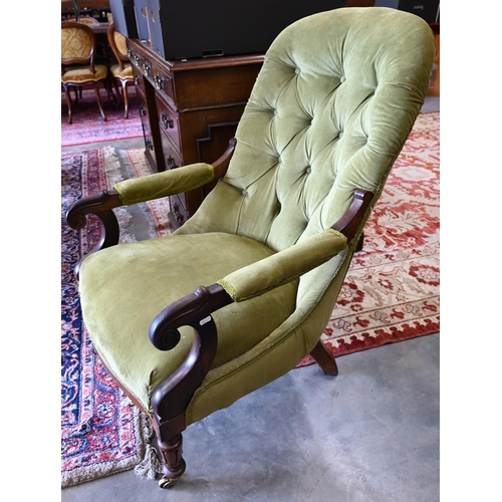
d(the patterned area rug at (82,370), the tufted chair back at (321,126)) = 3.4 feet
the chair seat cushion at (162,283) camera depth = 5.3 feet
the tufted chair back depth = 5.7 feet
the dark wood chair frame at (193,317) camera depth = 4.4 feet
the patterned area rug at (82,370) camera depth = 6.5 feet
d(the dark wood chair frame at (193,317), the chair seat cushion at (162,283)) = 0.9 feet
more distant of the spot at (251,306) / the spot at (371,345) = the spot at (371,345)
